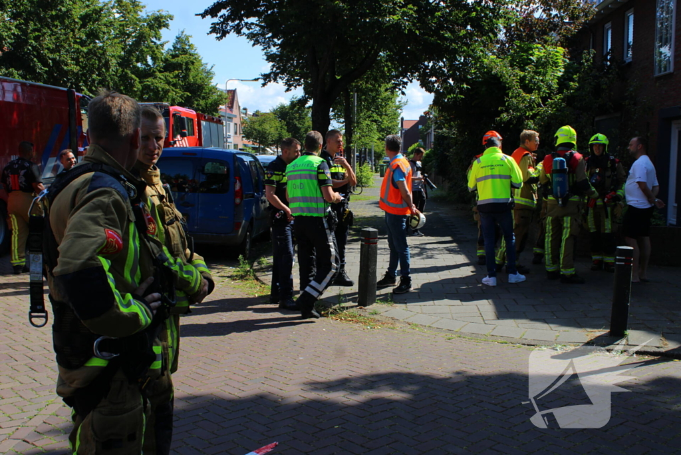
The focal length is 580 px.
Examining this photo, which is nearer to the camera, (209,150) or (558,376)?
(558,376)

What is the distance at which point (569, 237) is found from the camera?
7.99 meters

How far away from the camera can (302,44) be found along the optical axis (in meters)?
13.9

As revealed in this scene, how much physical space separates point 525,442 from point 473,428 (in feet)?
1.16

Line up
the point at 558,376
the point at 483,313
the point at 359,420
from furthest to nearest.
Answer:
the point at 483,313 > the point at 558,376 > the point at 359,420

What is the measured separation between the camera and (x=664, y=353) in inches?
210

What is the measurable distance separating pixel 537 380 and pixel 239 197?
624cm

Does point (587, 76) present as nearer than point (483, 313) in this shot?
No

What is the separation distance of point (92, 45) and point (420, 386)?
76.1 feet

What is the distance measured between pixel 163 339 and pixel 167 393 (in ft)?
0.85

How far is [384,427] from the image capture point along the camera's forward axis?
386 centimetres

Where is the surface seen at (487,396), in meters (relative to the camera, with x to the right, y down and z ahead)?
(1.11, 1.27, 4.39)

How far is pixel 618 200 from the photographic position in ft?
27.8

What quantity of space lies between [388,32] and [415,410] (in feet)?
34.9

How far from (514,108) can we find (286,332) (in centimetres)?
825

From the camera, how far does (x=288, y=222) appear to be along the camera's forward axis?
7.21 meters

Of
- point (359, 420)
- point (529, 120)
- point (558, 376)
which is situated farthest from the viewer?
point (529, 120)

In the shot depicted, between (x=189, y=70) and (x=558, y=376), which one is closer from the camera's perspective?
(x=558, y=376)

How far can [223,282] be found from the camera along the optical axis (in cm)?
879

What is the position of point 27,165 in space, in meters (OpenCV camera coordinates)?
(-4.78, -0.94, 8.88)

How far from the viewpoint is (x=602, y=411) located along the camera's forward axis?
4109 millimetres

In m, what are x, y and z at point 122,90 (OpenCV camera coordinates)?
(-10.89, -6.82, 29.08)

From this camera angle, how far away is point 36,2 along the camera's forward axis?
20688mm
